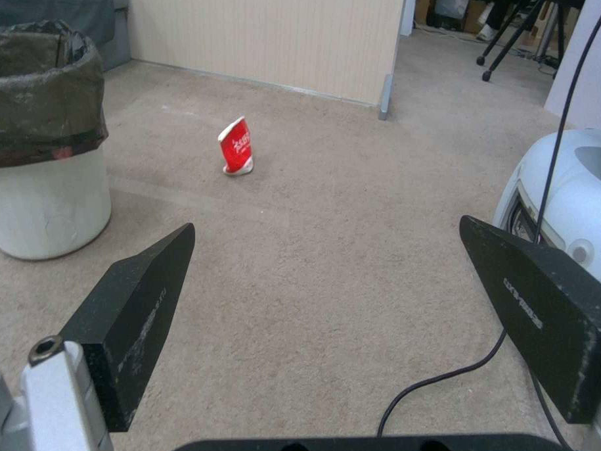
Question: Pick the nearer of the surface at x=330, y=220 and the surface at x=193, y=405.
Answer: surface at x=193, y=405

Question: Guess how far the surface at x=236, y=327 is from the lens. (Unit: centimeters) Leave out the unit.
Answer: 52.4

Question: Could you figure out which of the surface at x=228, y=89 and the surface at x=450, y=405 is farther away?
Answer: surface at x=228, y=89

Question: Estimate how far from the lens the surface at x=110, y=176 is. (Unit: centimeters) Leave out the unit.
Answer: 80.8

